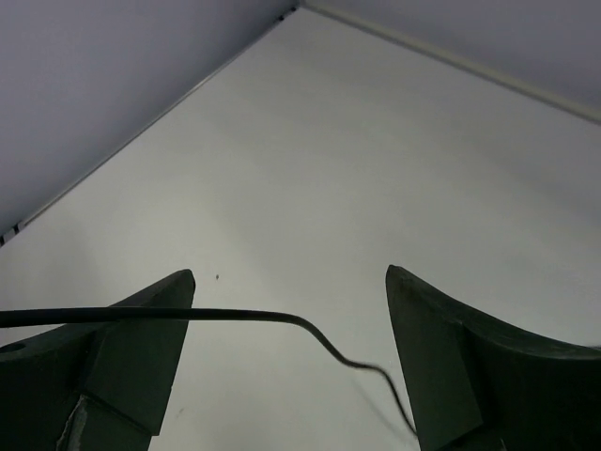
As seen in the photo, which lies farther from the camera: point <563, 310> or point <501, 39>?
Answer:
Point <501, 39>.
As seen in the photo, which lies farther from the camera: point <329, 355> or point <237, 309>?
Answer:
Point <237, 309>.
As seen in the photo, which lies farther from the camera: point <456, 86> or point <555, 46>?
Answer:
Point <456, 86>.
Can you tell how far point <410, 127> is from the camera? A rough figure will do. Spell it out.
Answer:
Forty-five centimetres.
How far is point <555, 46> from point <329, 355>? A rough figure will do. Spell it out.
Answer:
Forty centimetres.
